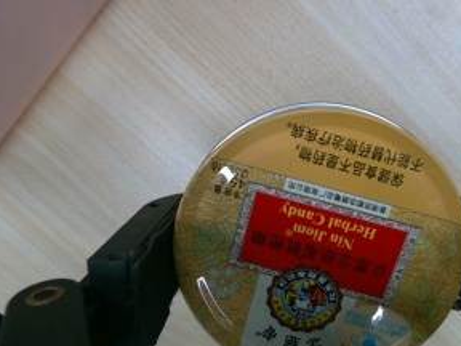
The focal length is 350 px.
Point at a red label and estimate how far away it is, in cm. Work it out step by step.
Pixel: (300, 234)
Edge pixels: (247, 225), (396, 265)
Apparent size = √((396 − 247)² + (265 − 225)²) = 154 px
Actual size ≈ 3.1 cm
Depth = focal length × actual size ÷ apparent size = 350 × 3.1 ÷ 154 = 7.0 cm
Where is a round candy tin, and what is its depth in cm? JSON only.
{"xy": [322, 225], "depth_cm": 6.8}
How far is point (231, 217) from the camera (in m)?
0.069
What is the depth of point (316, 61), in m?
0.133
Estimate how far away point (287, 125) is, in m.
0.065
